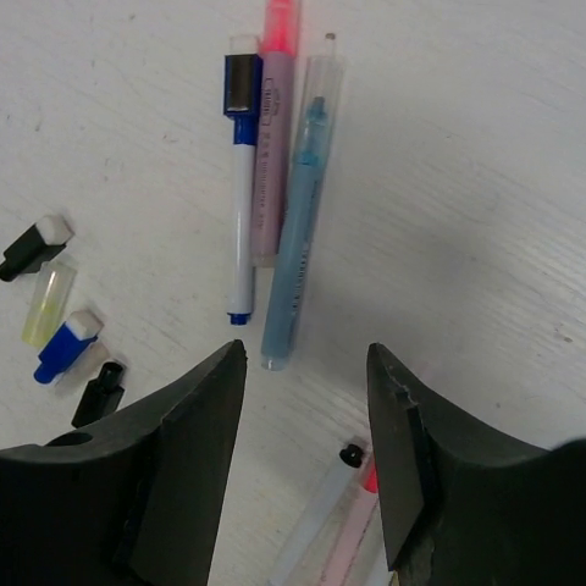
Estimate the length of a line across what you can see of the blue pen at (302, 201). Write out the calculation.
True size ≈ 13.2 cm
Edges: (276, 369), (330, 33)
Apparent size = √((330 - 276)² + (369 - 33)²) = 340 px
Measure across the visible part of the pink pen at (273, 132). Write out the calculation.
True size ≈ 1.1 cm
Edges: (259, 131), (289, 134)
Apparent size = √((289 - 259)² + (134 - 131)²) = 30 px
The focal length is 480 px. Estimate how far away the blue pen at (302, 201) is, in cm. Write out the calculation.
Distance from the camera = focal length · true size / apparent size = 480 · 13.2 / 340 = 18.6 cm
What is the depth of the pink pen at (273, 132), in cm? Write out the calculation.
Distance from the camera = focal length · true size / apparent size = 480 · 1.1 / 30 = 17.6 cm
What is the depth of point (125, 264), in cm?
21.3
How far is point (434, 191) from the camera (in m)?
0.18
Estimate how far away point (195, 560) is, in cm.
9.6
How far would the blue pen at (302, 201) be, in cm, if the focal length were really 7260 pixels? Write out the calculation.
Distance from the camera = focal length · true size / apparent size = 7260 · 13.2 / 340 = 281.9 cm
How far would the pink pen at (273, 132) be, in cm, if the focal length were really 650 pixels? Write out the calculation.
Distance from the camera = focal length · true size / apparent size = 650 · 1.1 / 30 = 23.8 cm
